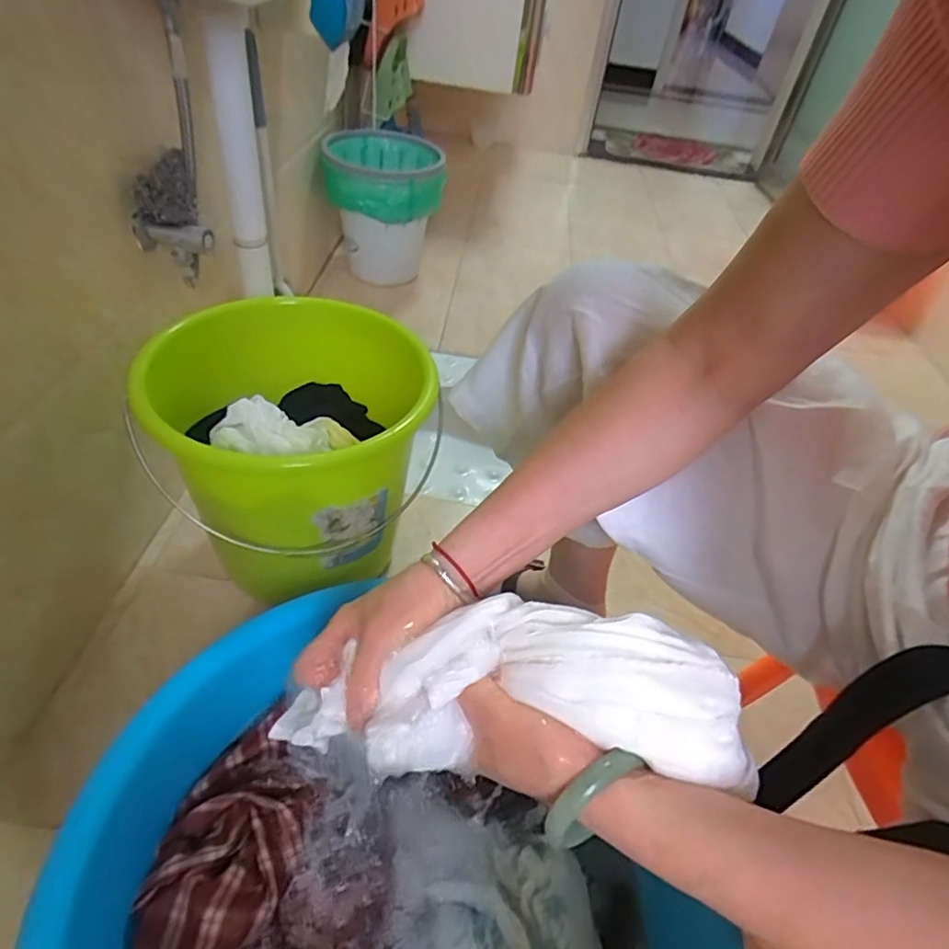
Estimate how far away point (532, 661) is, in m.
0.321
